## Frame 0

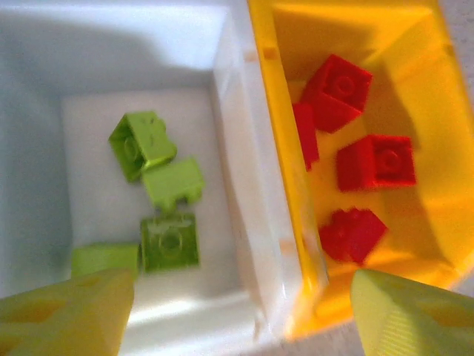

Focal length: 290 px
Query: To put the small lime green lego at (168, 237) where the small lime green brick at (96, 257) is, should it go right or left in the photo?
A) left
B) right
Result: A
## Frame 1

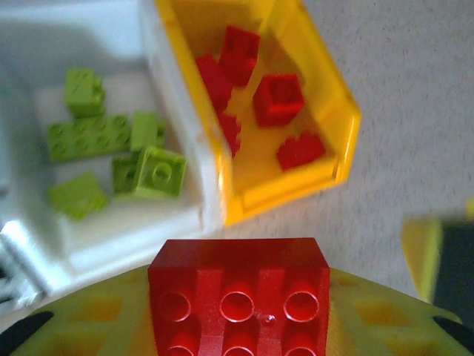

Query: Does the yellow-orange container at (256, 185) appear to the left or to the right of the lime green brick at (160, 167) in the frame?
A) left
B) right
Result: B
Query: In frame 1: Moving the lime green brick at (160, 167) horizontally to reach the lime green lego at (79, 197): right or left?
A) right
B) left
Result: B
